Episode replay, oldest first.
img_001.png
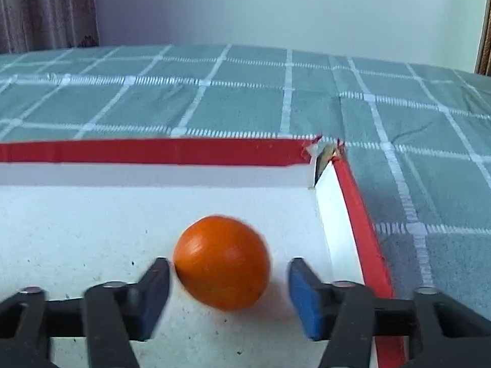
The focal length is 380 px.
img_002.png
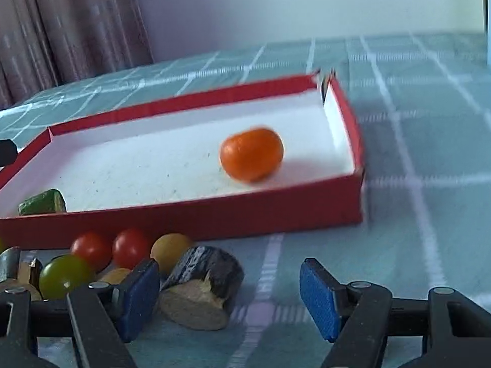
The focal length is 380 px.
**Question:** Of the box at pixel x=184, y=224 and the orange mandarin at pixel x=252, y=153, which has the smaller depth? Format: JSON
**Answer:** {"answer": "box"}

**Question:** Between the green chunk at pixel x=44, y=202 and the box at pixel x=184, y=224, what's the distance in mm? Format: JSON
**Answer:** {"answer_mm": 125}

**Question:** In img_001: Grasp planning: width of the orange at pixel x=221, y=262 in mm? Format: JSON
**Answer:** {"answer_mm": 38}

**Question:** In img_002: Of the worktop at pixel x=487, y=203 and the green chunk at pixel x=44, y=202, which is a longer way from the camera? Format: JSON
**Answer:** {"answer": "green chunk"}

